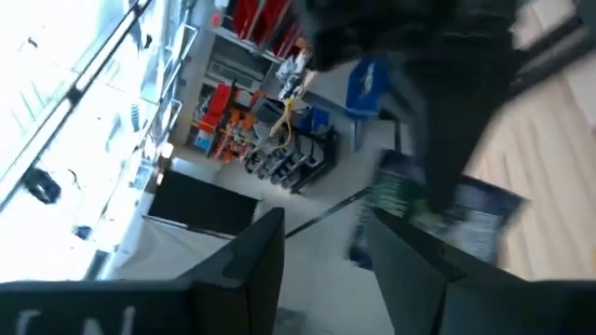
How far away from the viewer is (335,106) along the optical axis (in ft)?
9.945

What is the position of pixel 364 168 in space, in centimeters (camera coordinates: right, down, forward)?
(56.1, -1.2, 264.1)

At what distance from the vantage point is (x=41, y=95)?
2956 millimetres

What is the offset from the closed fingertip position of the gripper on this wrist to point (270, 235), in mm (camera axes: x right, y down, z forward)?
(-18, -2, -29)

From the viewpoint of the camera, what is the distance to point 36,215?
355.5cm

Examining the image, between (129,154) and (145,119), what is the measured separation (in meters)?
0.604

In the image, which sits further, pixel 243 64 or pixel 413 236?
pixel 243 64

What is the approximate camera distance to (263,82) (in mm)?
5290

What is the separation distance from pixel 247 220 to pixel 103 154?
2.339 metres

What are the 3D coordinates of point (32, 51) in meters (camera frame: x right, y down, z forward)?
(-2.473, -1.094, 2.751)

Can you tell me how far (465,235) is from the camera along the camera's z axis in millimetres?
147

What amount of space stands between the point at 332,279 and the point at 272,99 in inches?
63.44

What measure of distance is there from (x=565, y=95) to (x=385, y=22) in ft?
1.489

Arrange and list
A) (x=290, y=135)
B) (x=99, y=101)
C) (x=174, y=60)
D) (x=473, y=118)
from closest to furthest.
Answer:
(x=473, y=118) < (x=290, y=135) < (x=99, y=101) < (x=174, y=60)

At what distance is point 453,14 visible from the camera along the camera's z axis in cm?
13.6

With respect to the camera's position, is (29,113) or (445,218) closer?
(445,218)

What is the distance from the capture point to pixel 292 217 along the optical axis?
148.79 inches

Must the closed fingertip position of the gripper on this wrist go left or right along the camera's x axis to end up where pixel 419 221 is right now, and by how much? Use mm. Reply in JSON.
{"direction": "right", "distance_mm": 51}

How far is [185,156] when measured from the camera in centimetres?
500.7

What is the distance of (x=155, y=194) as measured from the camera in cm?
448.9

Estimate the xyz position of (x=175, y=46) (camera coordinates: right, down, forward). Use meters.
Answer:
(-2.051, -2.027, 4.918)

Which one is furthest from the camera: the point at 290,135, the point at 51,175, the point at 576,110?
the point at 51,175

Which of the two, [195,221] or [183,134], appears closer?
[195,221]

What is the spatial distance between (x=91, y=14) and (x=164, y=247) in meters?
3.116

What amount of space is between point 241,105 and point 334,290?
6.076 ft

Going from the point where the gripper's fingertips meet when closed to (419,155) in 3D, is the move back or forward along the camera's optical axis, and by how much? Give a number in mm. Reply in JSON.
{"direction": "forward", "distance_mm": 48}

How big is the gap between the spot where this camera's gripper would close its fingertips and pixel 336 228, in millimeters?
2673
